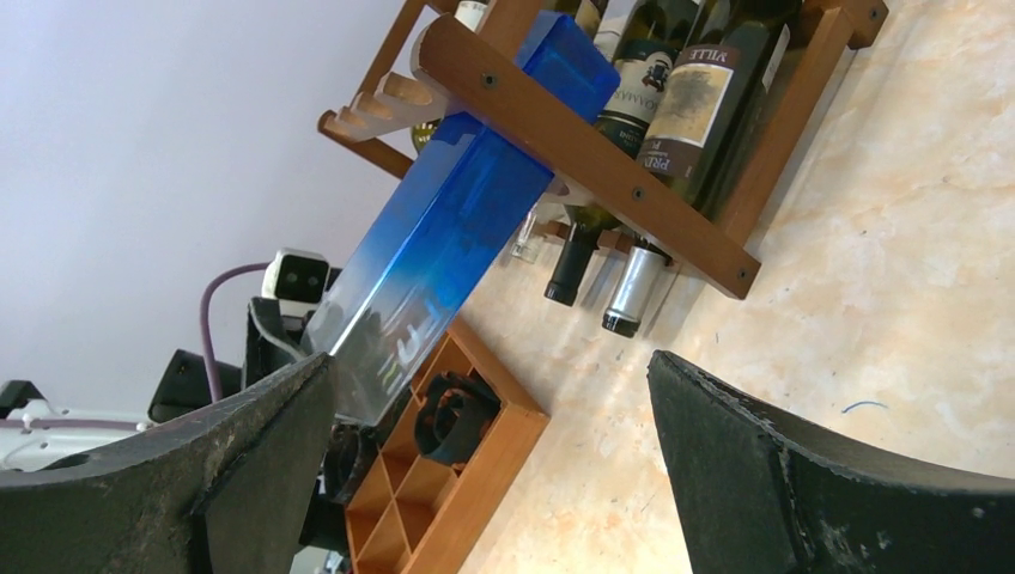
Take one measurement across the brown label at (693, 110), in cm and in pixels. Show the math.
Physical size ≈ 4.1 cm
Opposite edges: (663, 98), (713, 118)
Size in pixels = √((713 − 663)² + (118 − 98)²) = 54 px
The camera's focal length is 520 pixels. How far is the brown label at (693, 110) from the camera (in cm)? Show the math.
Distance from the camera = focal length × physical size ÷ size in pixels = 520 × 4.1 ÷ 54 = 39.5 cm
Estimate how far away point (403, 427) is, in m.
0.61
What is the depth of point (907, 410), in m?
0.26
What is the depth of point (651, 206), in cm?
31.2
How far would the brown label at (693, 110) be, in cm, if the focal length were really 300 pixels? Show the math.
Distance from the camera = focal length × physical size ÷ size in pixels = 300 × 4.1 ÷ 54 = 22.8 cm
